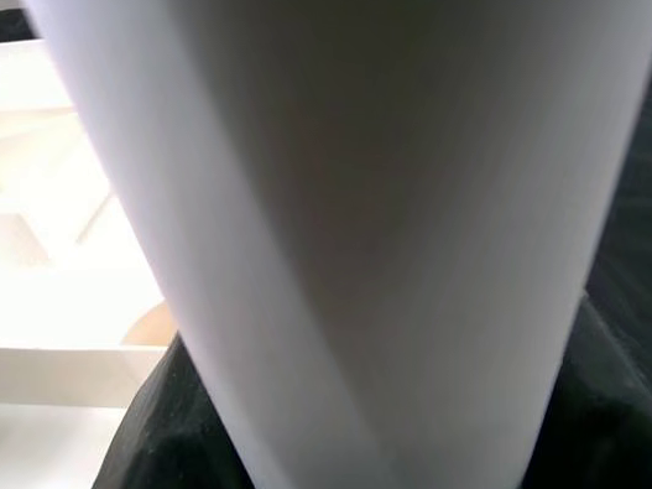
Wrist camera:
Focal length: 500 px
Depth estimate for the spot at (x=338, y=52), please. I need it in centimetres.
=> Around 4.2 cm
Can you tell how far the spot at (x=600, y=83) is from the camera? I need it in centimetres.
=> Around 4.7 cm
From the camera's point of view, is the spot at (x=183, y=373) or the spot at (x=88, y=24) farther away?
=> The spot at (x=183, y=373)
